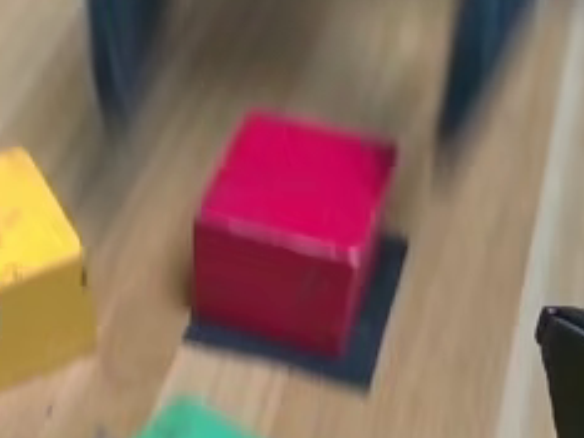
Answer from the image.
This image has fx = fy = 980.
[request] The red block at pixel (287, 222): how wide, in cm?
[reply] Looks like 4.2 cm.
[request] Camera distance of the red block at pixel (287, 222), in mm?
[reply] That's 226 mm.
